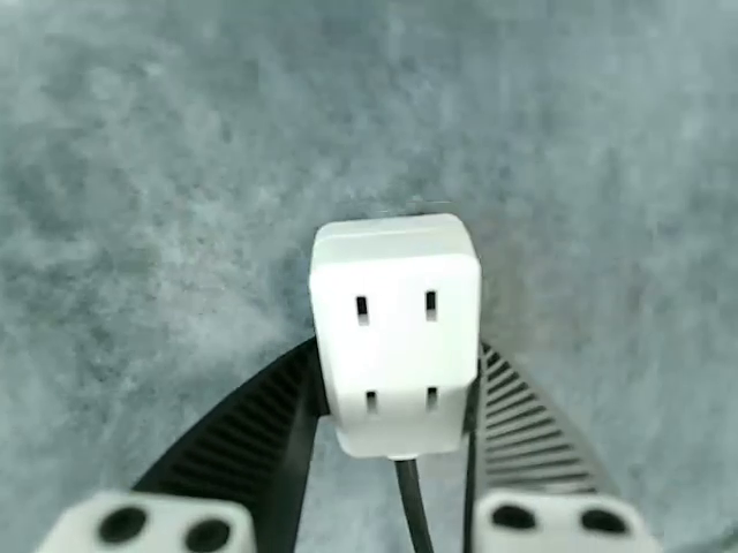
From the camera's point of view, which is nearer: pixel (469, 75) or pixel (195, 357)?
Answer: Pixel (469, 75)
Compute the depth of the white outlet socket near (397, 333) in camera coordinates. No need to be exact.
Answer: 10 cm
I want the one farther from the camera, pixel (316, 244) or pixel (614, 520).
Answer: Pixel (316, 244)
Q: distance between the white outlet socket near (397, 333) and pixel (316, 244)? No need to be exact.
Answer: 2 cm
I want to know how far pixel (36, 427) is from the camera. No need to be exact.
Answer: 12 cm
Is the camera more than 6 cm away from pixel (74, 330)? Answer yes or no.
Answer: Yes
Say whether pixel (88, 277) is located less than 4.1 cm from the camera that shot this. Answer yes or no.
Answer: No
